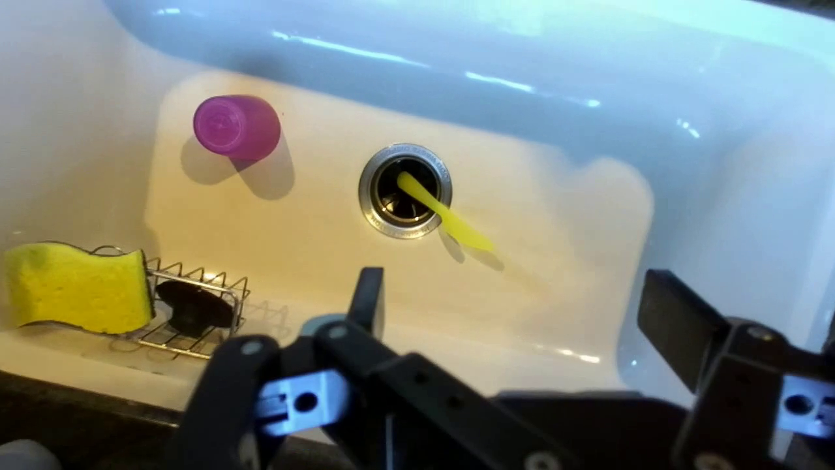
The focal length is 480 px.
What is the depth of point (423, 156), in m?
0.571
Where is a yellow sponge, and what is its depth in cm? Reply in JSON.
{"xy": [77, 286], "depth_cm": 42.3}
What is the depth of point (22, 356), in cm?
41.1
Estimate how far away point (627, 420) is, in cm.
8.9
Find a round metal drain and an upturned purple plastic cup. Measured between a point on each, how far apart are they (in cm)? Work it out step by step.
Round metal drain: at (367, 190), depth ≈ 57.9 cm
Upturned purple plastic cup: at (235, 126), depth ≈ 47.7 cm
Gap in the image plane ≈ 13.1 cm
Depth gap = 57.9 − 47.7 = 10.2 cm
Straight-line distance = √(gap in the image plane² + depth gap²) = √(13.1² + 10.2²) = 16.6 cm
